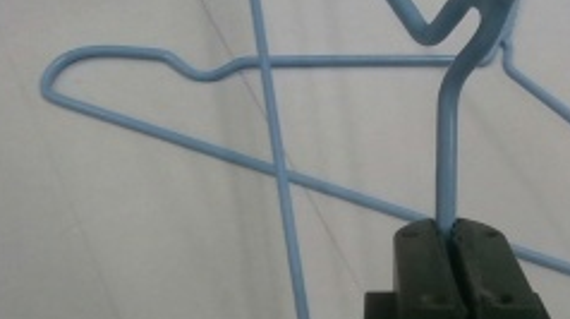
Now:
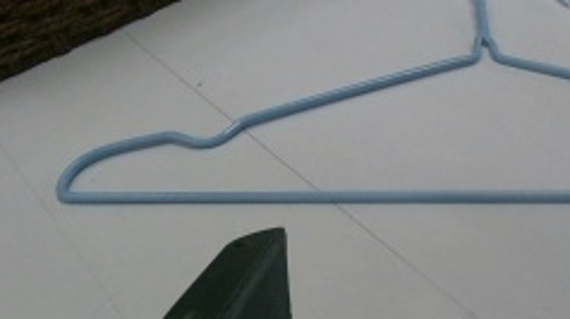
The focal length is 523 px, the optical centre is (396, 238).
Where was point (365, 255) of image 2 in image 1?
[316, 250]
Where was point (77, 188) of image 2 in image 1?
[61, 87]
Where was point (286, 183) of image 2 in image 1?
[265, 148]
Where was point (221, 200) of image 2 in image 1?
[200, 149]
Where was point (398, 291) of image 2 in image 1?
[334, 294]
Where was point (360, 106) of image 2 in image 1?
[359, 80]
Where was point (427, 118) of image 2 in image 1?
[417, 118]
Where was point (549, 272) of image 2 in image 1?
hidden
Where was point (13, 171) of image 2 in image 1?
out of view
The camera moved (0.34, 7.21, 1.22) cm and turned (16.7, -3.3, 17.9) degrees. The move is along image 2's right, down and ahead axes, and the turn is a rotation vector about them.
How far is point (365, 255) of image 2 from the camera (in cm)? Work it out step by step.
Same point in image 1: (316, 250)
Lens distortion: small
With the camera's turn undone = (316, 250) rotated by (-16.7, 3.3, -17.9) degrees = (375, 426)
Disparity in y = 426 - 255 = 171 px
Pixels from centre = 426 - 238 = 188 px
Depth = (focal length * move down - pixels from centre * move ahead) / disparity = (523 * 7.21 - 188 * 1.22) / 171 = (3770.83 - 229.36) / 171 = 3541.47 / 171 = 20.7 cm
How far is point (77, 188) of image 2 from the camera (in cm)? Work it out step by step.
Same point in image 1: (61, 87)
Lens distortion: small
With the camera's turn undone = (61, 87) rotated by (-16.7, 3.3, -17.9) degrees = (100, 343)
Disparity in y = 343 - 188 = 155 px
Pixels from centre = 343 - 238 = 105 px
Depth = (focal length * move down - pixels from centre * move ahead) / disparity = (523 * 7.21 - 105 * 1.22) / 155 = (3770.83 - 128.1) / 155 = 3642.73 / 155 = 23.5 cm
